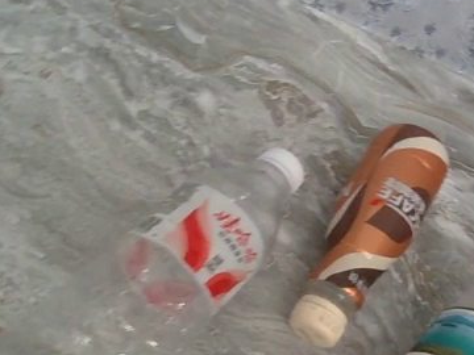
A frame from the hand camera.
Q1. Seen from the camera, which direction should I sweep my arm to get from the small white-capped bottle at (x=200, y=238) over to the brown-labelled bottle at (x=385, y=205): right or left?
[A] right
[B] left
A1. A

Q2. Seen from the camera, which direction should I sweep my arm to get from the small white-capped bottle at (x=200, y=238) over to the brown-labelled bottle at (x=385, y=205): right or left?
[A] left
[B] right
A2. B

